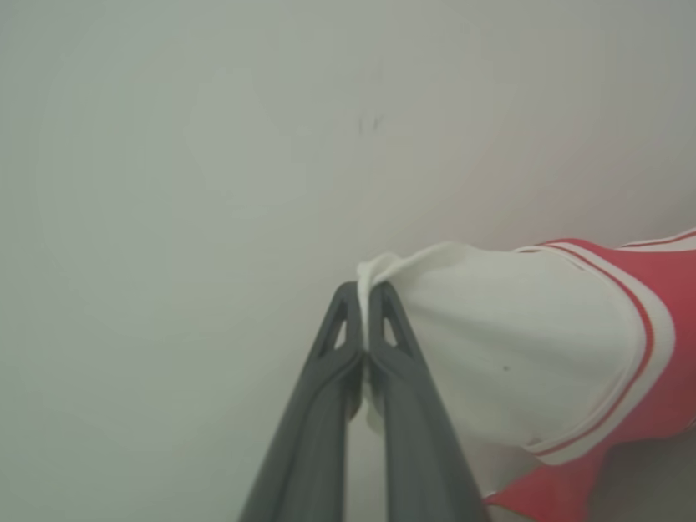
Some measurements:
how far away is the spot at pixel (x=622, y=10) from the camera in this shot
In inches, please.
Depth: 11.3 in.

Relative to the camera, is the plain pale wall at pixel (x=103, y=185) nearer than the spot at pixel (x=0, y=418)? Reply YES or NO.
YES.

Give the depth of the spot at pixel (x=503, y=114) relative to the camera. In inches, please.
Looks like 11.9 in.

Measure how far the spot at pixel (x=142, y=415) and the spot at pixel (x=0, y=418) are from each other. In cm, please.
Roughly 10.6 cm in a straight line.

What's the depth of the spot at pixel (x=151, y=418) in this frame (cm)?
Approximately 34.8 cm.

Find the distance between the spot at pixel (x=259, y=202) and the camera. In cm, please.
Looks like 30.3 cm.

